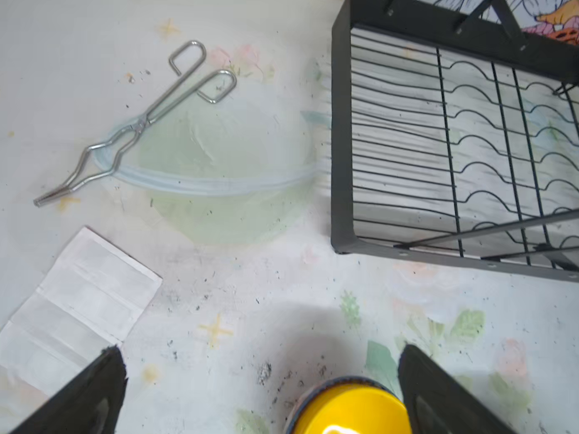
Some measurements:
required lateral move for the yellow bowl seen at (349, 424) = right
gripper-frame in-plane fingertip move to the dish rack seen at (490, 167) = right: 29.3 centimetres / down: 3.3 centimetres
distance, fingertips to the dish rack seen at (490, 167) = 40.2 centimetres
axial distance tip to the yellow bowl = 6.4 centimetres
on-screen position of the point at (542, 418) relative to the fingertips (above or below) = below
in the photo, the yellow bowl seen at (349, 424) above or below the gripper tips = below
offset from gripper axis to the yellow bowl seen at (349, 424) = right: 7.0 centimetres / down: 15.8 centimetres
